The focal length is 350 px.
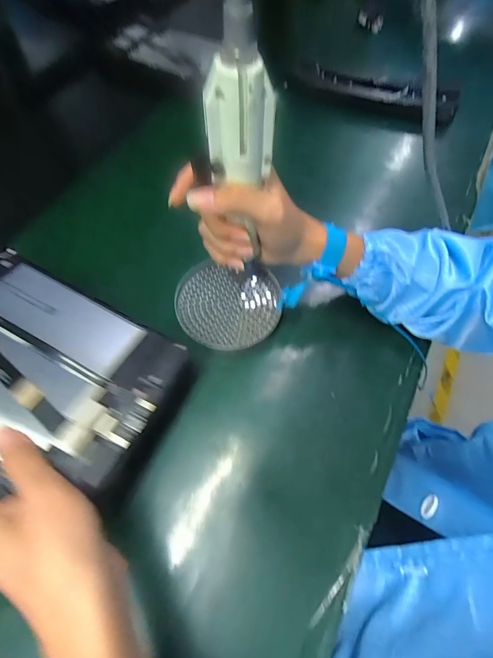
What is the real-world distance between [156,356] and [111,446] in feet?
0.248

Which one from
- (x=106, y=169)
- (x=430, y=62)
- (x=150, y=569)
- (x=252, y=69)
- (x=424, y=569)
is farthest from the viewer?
(x=106, y=169)

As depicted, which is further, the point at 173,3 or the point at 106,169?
the point at 106,169

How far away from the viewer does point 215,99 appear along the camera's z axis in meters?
0.202

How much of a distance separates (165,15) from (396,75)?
0.491 metres

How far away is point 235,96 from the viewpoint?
0.652ft

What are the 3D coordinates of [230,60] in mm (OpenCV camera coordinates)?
(-9, -148, 192)

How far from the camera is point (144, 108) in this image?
2.223 feet

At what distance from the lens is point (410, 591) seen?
0.245 meters

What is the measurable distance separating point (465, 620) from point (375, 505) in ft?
0.375

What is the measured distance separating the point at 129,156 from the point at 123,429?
71.4cm

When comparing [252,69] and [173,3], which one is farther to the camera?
[173,3]

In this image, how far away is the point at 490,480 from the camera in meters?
0.258

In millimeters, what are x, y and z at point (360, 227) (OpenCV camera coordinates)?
(228, -202, 696)

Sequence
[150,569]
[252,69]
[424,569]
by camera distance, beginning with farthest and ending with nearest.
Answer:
[150,569] > [424,569] > [252,69]

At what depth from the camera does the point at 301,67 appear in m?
0.582

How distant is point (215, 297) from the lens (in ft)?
1.272

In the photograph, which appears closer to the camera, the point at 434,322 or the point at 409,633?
the point at 409,633

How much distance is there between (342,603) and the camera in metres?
0.273

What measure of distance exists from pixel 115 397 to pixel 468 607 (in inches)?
10.08

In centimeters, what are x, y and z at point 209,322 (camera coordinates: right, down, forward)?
(-3.9, -0.7, 37.4)

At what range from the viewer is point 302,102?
0.582 metres

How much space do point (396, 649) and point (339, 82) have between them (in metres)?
0.713
